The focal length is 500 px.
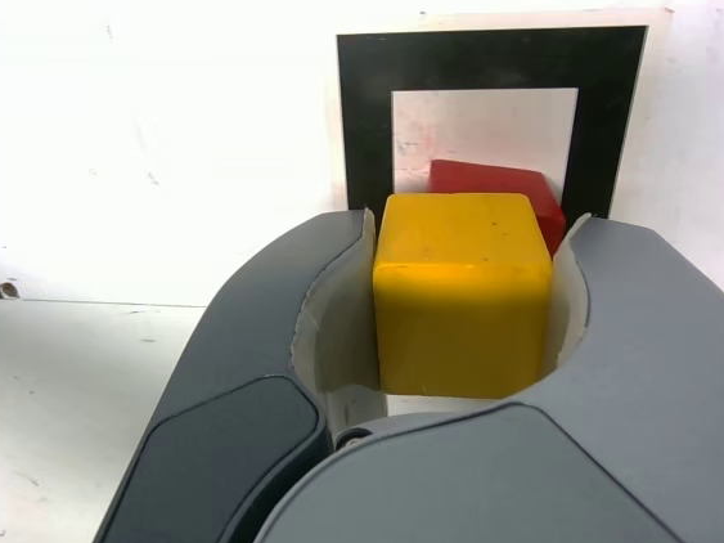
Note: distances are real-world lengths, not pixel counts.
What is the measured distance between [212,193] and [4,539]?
330 millimetres

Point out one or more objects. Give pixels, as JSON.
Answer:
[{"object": "yellow cube", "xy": [461, 294]}, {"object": "red cube", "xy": [506, 188]}]

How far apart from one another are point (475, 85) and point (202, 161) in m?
0.10

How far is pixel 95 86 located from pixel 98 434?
19.6cm

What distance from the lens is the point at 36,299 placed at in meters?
0.24

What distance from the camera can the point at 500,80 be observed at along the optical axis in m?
0.16

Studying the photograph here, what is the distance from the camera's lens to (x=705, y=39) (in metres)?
0.15

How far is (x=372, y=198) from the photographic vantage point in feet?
0.63

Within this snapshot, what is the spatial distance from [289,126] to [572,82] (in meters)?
0.10

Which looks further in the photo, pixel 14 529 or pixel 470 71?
pixel 14 529

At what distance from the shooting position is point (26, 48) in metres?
0.18

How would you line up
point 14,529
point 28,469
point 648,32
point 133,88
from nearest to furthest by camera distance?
point 648,32 < point 133,88 < point 28,469 < point 14,529

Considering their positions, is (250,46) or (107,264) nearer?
(250,46)

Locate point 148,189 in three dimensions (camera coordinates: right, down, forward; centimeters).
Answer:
(-8.5, -3.3, 20.1)

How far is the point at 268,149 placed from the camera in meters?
0.19

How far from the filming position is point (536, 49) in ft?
0.52

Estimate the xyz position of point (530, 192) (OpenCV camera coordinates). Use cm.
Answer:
(5.7, -2.7, 16.7)

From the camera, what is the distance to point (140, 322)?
23.7cm
